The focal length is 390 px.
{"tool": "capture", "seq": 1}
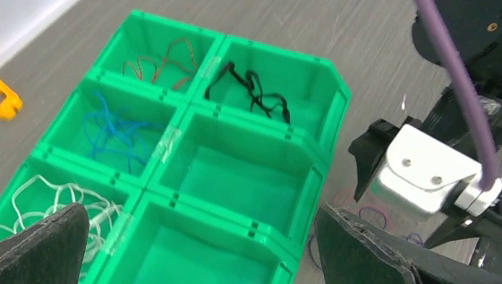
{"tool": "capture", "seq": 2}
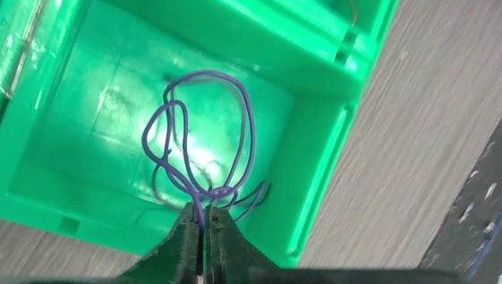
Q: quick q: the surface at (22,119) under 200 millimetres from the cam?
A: yes
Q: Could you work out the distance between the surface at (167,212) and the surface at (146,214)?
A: 30 millimetres
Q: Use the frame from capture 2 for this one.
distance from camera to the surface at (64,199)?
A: 156 millimetres
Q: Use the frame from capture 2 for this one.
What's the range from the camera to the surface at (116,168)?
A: 222 millimetres
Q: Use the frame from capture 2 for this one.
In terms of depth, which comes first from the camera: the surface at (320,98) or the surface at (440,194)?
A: the surface at (320,98)
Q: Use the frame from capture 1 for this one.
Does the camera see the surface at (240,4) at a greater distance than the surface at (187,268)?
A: yes
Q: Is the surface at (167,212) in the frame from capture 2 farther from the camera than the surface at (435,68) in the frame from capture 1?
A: no
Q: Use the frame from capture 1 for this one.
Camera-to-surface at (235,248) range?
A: 433 millimetres
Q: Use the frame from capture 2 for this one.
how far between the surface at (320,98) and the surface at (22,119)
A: 173 millimetres
